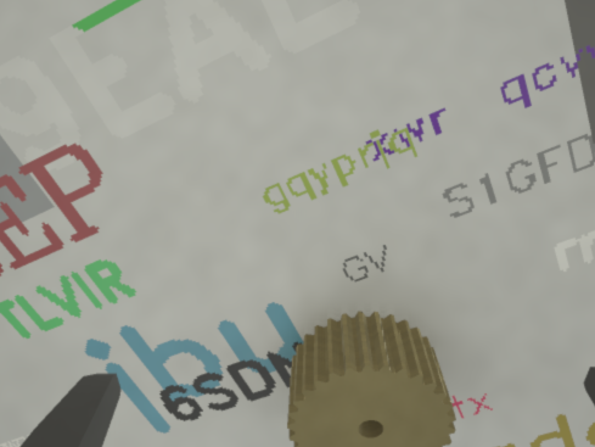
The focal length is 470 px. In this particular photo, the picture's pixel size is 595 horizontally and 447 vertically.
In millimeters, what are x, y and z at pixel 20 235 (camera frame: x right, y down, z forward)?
(-60, 3, 102)

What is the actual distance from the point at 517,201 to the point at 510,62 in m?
0.03

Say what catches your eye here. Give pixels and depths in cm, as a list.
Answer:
- gear [363, 387]: 9.4 cm

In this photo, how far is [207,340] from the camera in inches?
4.44

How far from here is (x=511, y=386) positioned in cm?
11.6

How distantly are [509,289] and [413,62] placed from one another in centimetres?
5.5

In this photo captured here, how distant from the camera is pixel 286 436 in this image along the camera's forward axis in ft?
0.42

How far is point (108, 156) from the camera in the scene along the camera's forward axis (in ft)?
0.30

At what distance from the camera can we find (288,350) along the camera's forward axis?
11.3 cm

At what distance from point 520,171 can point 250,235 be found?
5.6 centimetres

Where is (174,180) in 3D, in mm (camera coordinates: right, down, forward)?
(-25, -9, 95)

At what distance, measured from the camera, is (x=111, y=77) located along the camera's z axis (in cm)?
8.6

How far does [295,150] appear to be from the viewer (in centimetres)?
9.1

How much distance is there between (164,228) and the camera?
10.0 cm
